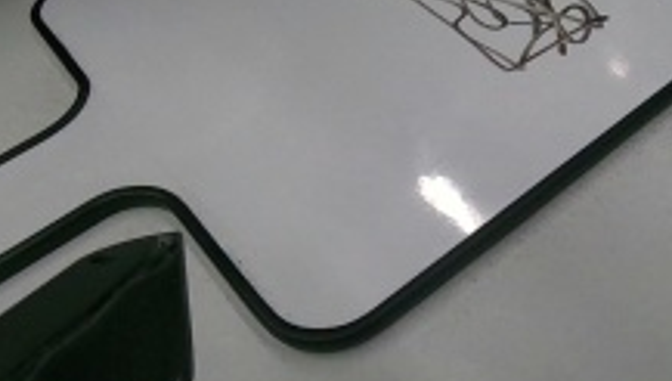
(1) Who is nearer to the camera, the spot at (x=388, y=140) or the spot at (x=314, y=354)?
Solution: the spot at (x=314, y=354)
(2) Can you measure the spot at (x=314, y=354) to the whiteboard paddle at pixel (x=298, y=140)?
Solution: roughly 6.6 cm
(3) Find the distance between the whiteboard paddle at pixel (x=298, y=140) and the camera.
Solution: roughly 19.5 cm
